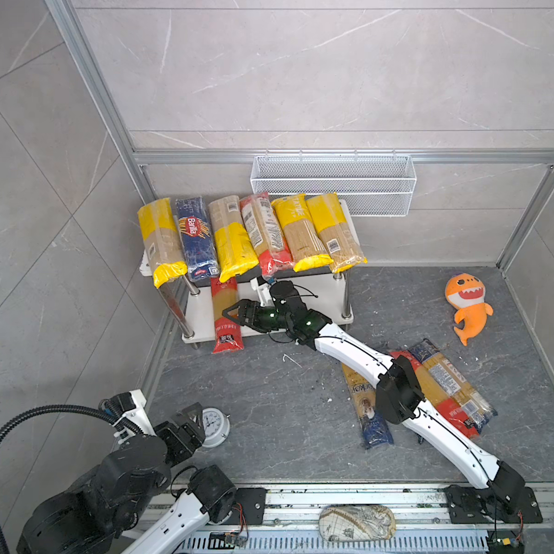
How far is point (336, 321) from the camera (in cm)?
100.6
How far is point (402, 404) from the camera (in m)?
0.693
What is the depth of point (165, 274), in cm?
70.0
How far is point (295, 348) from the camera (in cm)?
101.3
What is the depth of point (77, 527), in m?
0.388
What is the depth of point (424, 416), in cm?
69.8
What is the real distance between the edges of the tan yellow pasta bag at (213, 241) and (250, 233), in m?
0.084
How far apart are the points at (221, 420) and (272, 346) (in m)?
0.264
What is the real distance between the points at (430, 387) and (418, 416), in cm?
22.8
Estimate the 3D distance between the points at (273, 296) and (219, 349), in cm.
25.6
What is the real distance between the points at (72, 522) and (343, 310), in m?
0.719
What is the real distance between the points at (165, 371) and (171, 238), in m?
0.417
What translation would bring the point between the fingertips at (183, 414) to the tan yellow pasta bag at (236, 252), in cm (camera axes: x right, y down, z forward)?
7.1, -31.5, 9.7
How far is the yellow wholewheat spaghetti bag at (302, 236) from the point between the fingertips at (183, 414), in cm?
43.5
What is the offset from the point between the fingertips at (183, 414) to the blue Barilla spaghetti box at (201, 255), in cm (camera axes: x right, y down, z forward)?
0.3, -30.6, 7.7
